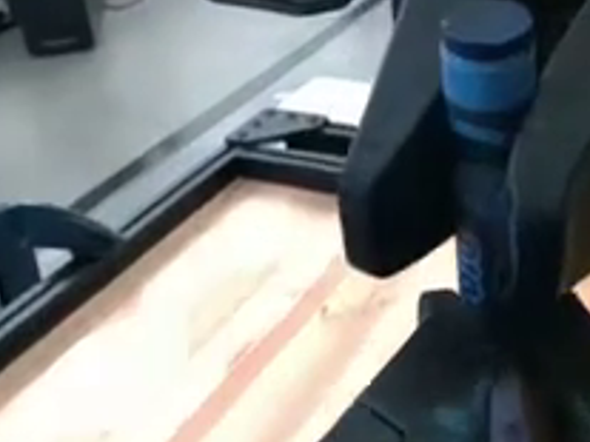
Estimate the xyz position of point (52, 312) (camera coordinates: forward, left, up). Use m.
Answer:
(0.589, 0.144, -0.055)

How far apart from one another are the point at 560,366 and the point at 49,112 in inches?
128.95

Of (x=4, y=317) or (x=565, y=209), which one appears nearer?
(x=565, y=209)

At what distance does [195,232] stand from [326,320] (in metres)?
0.150

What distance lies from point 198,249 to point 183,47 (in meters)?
3.079

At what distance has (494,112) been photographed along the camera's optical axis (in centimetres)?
8.3

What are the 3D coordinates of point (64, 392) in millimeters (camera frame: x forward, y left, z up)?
(535, 124, -93)

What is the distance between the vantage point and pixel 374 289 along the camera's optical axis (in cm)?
57.7

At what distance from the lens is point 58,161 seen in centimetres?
288.4

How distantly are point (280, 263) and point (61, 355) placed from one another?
0.145 m

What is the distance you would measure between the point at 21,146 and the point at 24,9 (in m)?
0.917

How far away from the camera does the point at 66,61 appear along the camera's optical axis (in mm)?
3625

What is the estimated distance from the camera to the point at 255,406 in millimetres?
502

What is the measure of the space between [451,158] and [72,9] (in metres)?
3.775

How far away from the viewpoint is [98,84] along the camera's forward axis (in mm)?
3386

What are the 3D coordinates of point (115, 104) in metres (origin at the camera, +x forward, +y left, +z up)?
(3.213, 0.592, 0.399)

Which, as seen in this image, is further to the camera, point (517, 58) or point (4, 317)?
point (4, 317)

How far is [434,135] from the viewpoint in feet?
0.279

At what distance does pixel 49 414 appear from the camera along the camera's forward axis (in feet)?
1.705

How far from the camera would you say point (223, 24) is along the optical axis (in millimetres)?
3819
